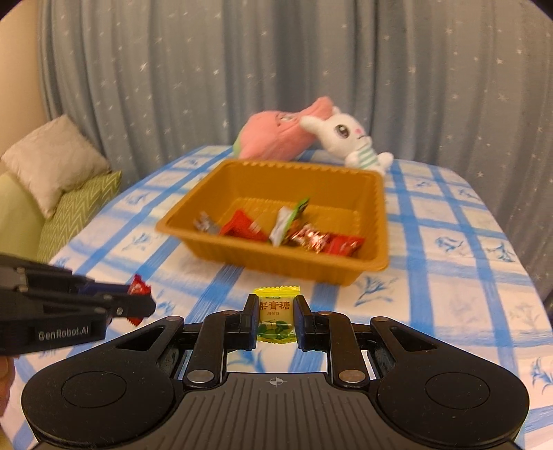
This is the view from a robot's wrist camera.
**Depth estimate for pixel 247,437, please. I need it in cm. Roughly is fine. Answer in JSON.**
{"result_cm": 4}

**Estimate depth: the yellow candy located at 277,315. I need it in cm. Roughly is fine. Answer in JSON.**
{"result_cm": 13}

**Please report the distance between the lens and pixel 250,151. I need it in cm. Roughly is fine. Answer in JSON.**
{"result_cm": 47}

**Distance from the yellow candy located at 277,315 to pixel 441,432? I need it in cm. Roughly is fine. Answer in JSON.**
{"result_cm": 10}

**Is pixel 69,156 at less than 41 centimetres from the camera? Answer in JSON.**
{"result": false}

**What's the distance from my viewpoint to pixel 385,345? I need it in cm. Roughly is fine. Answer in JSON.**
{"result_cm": 7}

